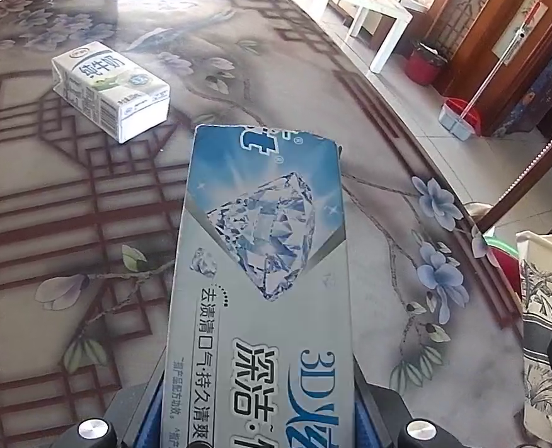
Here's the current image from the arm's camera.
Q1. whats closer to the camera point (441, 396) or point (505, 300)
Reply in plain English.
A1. Between point (441, 396) and point (505, 300), the one that comes first in depth is point (441, 396).

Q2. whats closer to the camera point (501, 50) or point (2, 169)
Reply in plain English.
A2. Between point (501, 50) and point (2, 169), the one that comes first in depth is point (2, 169).

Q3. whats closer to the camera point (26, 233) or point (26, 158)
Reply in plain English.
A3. Between point (26, 233) and point (26, 158), the one that comes first in depth is point (26, 233).

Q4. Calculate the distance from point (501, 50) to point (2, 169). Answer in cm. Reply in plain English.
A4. Point (501, 50) and point (2, 169) sit about 245.2 centimeters from each other.

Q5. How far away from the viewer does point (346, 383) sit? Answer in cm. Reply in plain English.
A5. Looking through the camera, point (346, 383) is about 8.8 centimeters away.

